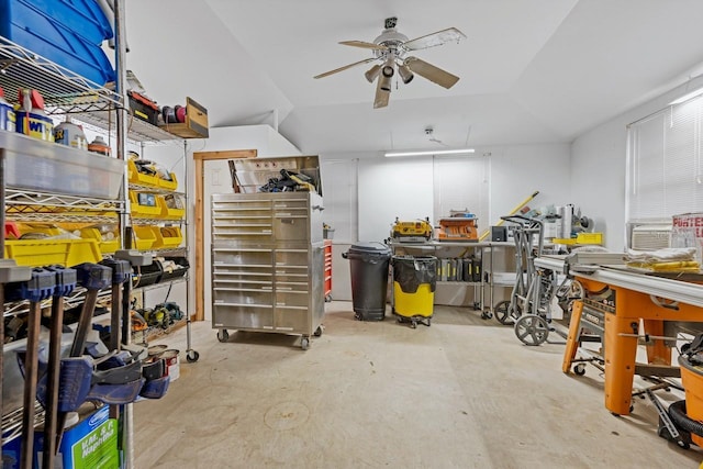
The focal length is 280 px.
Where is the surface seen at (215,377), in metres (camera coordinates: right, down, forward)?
(-1.09, 1.14, 2.27)

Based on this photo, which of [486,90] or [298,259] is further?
[486,90]

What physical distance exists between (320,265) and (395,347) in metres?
1.15

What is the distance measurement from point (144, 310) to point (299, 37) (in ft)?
9.13

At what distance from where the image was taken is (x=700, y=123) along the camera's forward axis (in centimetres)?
259

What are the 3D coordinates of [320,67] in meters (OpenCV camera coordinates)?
(-0.35, -1.88, 3.20)

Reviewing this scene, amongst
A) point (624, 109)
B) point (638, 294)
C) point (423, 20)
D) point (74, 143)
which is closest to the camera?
point (74, 143)

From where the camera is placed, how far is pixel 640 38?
7.97 feet

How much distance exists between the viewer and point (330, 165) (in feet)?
17.0

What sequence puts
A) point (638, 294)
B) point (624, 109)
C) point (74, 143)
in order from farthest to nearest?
1. point (624, 109)
2. point (638, 294)
3. point (74, 143)

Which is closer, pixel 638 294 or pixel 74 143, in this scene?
pixel 74 143

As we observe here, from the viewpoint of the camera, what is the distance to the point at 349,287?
4.77 meters

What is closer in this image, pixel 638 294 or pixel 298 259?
pixel 638 294

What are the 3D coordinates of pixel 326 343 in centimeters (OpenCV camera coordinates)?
(-26, 113, 295)

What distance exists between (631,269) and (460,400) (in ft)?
4.50

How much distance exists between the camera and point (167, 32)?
2.46 metres

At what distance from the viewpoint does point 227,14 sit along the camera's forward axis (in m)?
2.43

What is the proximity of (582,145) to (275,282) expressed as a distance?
481cm

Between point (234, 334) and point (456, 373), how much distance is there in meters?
2.34

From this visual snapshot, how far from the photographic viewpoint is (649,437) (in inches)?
63.7

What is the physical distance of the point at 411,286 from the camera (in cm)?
345

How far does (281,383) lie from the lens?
7.10 feet

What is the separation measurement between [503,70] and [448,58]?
0.73 metres
